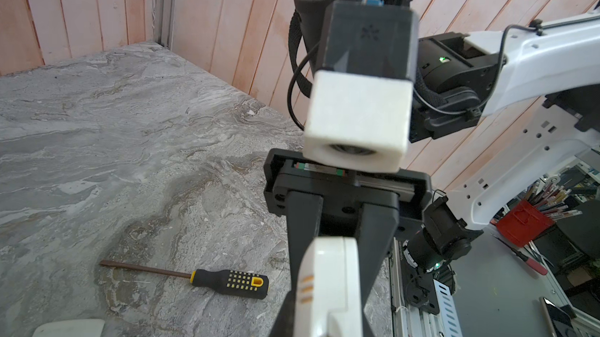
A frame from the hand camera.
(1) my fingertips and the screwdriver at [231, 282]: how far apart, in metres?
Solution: About 0.25 m
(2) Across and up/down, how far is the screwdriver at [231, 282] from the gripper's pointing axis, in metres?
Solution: Left 0.11 m, down 0.17 m
